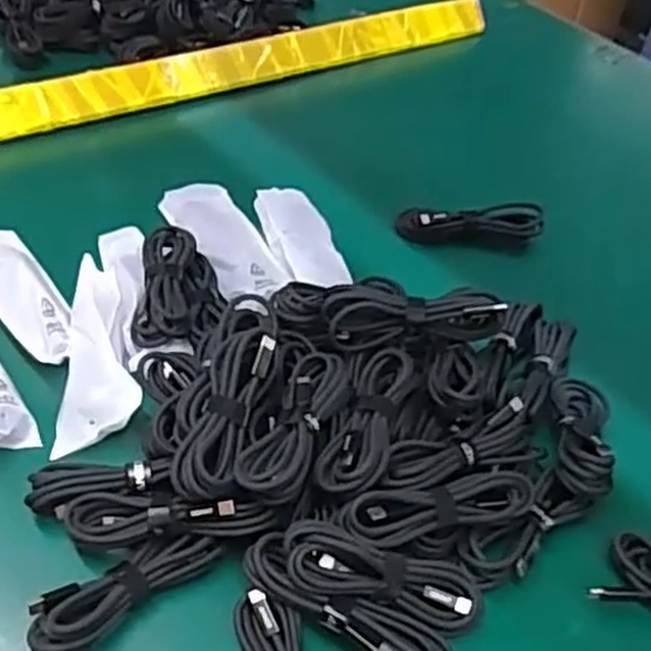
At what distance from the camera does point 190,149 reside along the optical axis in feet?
2.555

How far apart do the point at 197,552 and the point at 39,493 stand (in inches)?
3.68

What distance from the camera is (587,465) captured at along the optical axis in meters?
0.444

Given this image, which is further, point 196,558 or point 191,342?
point 191,342

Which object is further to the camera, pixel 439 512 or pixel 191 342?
pixel 191 342

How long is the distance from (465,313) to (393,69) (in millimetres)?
525

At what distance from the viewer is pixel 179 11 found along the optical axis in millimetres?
871

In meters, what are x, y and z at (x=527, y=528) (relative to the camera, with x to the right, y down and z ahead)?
(0.116, 0.117, 0.441)

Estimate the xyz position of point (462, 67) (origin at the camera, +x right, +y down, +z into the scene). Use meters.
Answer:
(0.158, -0.292, 0.971)

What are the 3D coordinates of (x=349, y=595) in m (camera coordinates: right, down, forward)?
(0.012, 0.136, 0.381)

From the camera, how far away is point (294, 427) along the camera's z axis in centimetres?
42.5

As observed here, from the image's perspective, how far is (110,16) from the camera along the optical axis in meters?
0.858

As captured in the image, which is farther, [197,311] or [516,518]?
[197,311]

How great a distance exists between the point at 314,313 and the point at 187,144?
1.132 feet

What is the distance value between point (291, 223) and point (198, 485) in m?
0.284

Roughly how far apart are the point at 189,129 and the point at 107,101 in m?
0.080

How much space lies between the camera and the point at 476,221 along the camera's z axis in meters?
0.673

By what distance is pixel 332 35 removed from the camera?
898mm

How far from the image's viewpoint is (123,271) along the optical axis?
571 mm

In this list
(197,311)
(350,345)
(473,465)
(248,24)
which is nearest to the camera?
(473,465)

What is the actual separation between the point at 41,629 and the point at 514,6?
0.977 meters

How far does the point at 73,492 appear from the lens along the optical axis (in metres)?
0.427

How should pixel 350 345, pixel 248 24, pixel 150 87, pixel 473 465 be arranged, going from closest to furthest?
pixel 473 465 → pixel 350 345 → pixel 150 87 → pixel 248 24
